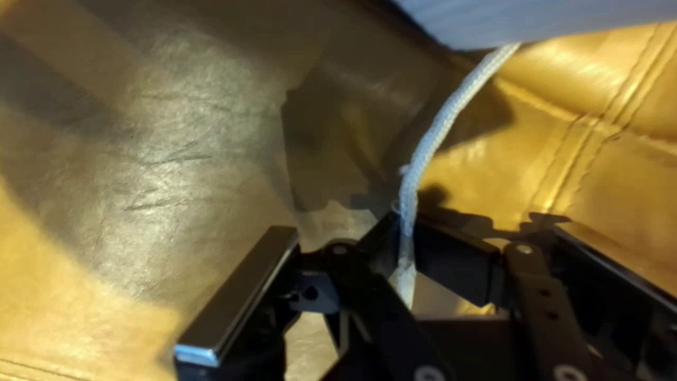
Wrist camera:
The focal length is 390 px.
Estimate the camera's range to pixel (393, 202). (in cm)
16.4 cm
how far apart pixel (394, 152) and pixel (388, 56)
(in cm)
4.0 cm
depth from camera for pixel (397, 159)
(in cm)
16.9 cm
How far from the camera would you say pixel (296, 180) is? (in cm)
16.4 cm
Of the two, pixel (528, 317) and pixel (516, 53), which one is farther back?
pixel (516, 53)
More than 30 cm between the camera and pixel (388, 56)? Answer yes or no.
no
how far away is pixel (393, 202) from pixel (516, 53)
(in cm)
7.6 cm
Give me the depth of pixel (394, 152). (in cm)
16.8 cm
